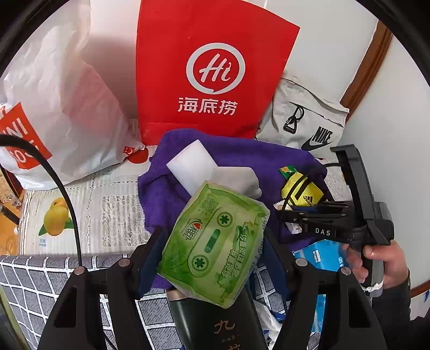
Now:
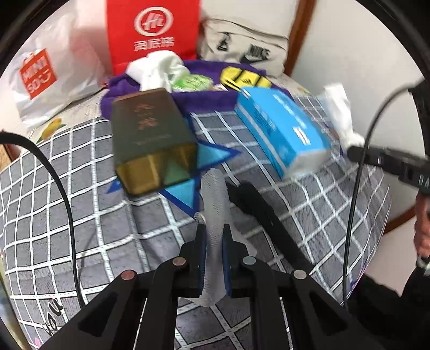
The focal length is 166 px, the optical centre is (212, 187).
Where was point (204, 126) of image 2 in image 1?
[265, 288]
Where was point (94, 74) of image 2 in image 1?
[112, 140]
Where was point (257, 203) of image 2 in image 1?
out of view
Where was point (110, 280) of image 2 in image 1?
out of view
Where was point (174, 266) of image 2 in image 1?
on the gripper
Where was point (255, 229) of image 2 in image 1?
out of view
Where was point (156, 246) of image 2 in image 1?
out of view
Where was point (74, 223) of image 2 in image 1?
out of view
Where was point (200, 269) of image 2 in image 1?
on the gripper
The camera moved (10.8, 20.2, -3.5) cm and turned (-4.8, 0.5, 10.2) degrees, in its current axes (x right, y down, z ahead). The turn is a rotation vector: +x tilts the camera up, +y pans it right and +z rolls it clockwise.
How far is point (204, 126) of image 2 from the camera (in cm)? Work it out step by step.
In image 1: (265, 288)
Lens distortion: too large to triangulate
Depth ≈ 23.9 cm
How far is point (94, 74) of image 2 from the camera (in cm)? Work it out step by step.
In image 1: (112, 140)
Lens distortion: too large to triangulate
Depth ≈ 24.1 cm
